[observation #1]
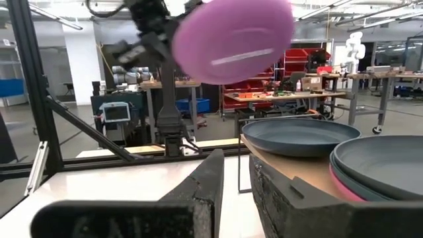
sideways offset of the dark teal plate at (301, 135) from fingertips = right 16 cm
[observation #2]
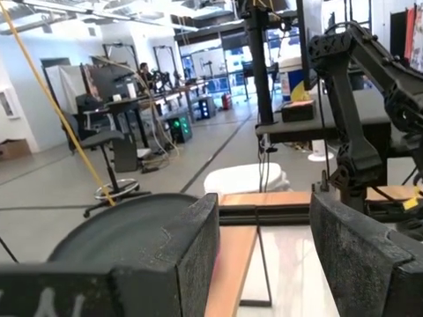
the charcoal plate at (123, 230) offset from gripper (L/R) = left 16 cm
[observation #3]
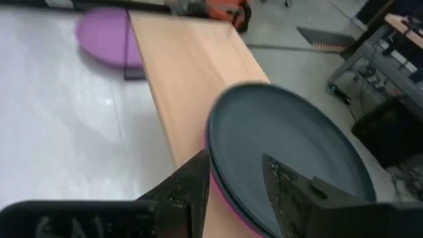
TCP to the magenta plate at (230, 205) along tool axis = 3 cm
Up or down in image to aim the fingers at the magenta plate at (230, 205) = down
